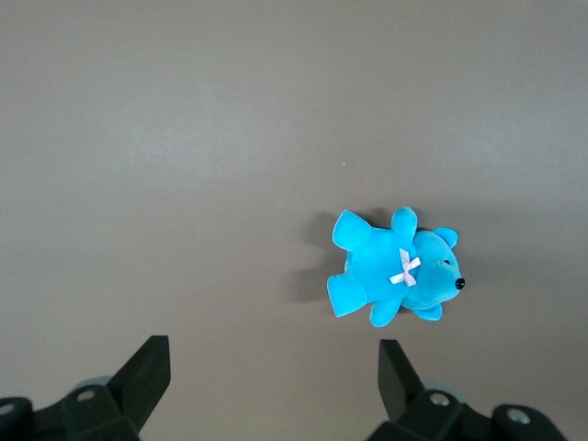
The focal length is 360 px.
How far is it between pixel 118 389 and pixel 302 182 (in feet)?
1.460

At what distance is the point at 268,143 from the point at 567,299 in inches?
20.29

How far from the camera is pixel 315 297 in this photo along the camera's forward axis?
1.844 feet

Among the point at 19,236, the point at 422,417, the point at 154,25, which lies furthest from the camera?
the point at 19,236

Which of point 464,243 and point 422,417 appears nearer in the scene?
point 422,417

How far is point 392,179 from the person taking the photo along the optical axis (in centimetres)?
52.5

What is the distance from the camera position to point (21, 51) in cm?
51.5

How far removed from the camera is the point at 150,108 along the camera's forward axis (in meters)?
0.524

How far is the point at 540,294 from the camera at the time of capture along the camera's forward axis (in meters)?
0.544

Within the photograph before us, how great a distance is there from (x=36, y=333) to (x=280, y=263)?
1.398 feet

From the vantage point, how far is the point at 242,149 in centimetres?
52.9

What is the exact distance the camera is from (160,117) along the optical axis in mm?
525

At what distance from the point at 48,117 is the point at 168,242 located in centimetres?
25.7

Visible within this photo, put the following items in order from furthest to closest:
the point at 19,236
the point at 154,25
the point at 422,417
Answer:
the point at 19,236 > the point at 154,25 > the point at 422,417

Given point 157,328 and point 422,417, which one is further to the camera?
point 157,328

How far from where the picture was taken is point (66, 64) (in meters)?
0.516

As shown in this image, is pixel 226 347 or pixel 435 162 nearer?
pixel 435 162

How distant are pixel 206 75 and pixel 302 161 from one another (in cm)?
18.6

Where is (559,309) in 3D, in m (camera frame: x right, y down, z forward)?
(0.406, 0.130, 0.547)

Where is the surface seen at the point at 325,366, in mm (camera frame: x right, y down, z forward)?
(47, 229, 579)

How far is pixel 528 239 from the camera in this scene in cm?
53.3

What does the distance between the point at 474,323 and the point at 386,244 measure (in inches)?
8.44

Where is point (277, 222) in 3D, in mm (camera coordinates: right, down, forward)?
(-30, -4, 545)
